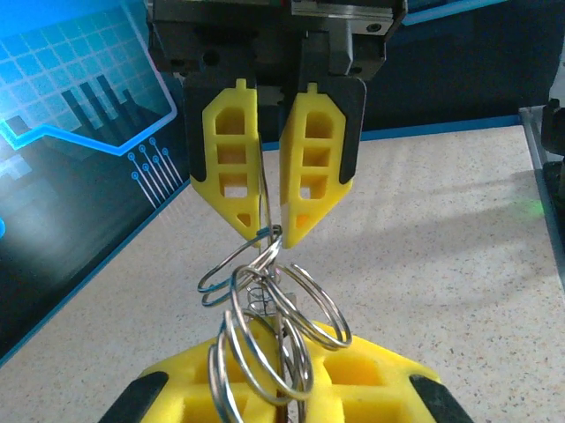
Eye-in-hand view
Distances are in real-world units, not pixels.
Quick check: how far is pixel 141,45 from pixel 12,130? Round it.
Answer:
35 centimeters
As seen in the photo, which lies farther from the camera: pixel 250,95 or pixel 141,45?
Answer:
pixel 141,45
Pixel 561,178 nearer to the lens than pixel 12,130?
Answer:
yes
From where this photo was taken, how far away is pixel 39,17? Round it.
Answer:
61 centimeters
